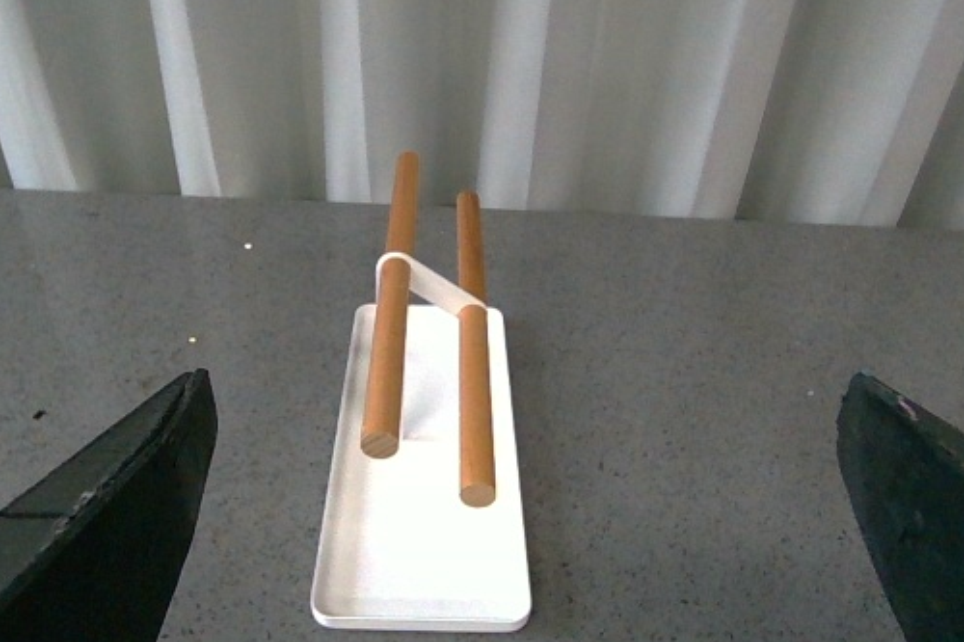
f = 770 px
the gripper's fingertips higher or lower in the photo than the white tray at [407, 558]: Higher.
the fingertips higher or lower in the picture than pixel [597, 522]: Higher.
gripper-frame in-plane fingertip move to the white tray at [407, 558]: Left 30 mm, down 266 mm.
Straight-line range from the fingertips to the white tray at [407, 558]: 323 mm.
